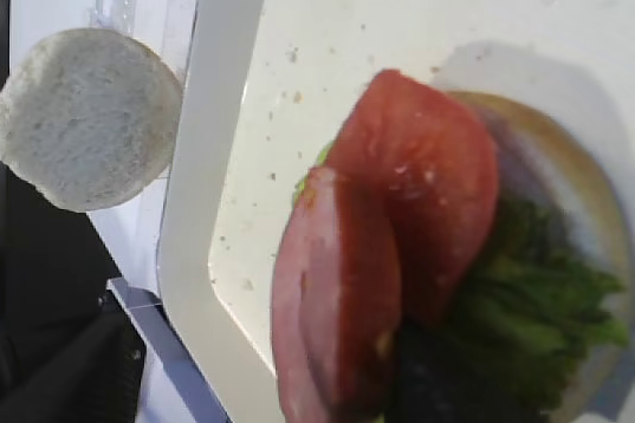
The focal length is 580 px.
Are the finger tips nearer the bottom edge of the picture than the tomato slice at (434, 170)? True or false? True
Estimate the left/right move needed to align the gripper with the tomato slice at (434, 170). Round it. Right: 4 centimeters
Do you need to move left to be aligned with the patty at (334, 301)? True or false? False
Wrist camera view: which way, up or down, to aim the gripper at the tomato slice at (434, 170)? Up
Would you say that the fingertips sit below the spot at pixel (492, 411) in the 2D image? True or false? False
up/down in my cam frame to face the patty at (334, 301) Up
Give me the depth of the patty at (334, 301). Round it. 11 centimeters
